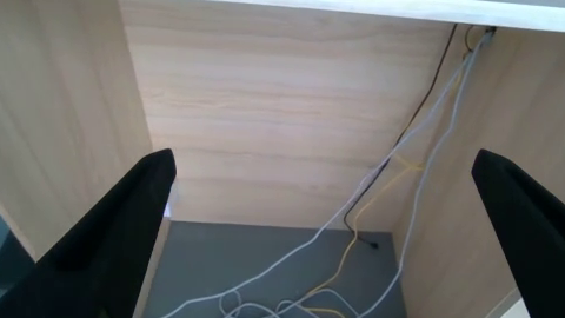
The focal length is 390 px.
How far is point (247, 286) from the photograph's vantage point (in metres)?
1.14

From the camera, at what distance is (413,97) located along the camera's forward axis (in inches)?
36.30

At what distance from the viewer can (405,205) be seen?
3.837 ft

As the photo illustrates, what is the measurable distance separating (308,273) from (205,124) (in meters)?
0.54

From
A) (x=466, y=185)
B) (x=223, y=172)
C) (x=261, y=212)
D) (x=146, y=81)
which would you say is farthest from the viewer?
(x=261, y=212)

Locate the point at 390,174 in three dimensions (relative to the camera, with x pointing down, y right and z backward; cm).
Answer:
(4.7, 30.8, -109.8)

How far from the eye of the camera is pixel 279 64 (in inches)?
34.78

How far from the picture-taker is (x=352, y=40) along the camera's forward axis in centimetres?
84.0

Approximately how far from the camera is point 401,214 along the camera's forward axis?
3.930 ft

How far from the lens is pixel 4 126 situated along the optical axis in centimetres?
51.9

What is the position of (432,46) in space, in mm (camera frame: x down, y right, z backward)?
(-240, 323, -836)

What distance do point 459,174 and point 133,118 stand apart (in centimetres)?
75.0

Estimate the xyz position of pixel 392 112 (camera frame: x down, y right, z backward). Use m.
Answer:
(-0.112, 0.271, -0.954)

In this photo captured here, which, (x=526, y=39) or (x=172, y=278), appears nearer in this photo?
(x=526, y=39)

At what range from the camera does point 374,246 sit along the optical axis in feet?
4.05

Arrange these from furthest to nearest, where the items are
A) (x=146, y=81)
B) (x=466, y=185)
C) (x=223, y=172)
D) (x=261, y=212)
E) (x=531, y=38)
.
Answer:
(x=261, y=212) → (x=223, y=172) → (x=146, y=81) → (x=466, y=185) → (x=531, y=38)

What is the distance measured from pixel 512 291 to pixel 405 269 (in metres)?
0.50

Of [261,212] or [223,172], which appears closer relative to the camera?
[223,172]

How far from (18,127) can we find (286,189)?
2.396ft

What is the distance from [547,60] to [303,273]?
2.732ft

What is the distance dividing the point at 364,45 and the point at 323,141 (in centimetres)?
28.0

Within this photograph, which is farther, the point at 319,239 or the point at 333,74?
the point at 319,239

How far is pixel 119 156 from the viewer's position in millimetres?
851
